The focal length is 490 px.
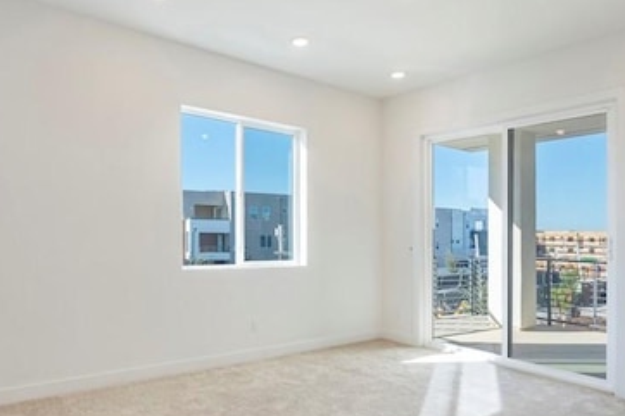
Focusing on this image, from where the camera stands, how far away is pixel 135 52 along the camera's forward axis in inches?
154

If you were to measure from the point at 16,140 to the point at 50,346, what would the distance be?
4.87 ft

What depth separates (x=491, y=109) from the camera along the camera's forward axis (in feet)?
16.4

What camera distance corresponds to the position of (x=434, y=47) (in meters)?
4.46

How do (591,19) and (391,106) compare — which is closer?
(591,19)

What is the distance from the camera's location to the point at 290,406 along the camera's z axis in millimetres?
3324

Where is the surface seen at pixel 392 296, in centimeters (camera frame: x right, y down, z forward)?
(89, 104, 576)

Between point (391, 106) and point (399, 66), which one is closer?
point (399, 66)

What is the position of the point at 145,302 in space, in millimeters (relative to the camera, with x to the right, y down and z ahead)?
(-1376, 782, 3814)

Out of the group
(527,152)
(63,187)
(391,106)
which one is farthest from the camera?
(391,106)

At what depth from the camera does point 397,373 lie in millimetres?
4292

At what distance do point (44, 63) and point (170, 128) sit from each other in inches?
42.2

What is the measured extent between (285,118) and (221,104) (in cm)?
78

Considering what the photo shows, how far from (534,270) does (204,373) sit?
311cm

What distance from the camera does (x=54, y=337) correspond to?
10.8ft

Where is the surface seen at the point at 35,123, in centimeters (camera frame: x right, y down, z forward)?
(-198, -60, 331)

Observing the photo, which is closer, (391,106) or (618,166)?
(618,166)

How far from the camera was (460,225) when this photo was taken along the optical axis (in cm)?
546

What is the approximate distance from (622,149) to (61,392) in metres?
4.59

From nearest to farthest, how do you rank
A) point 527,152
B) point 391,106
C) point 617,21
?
point 617,21
point 527,152
point 391,106

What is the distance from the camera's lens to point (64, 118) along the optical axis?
11.4 feet

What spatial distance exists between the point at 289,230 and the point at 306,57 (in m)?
1.70

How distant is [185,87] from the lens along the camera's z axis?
423cm
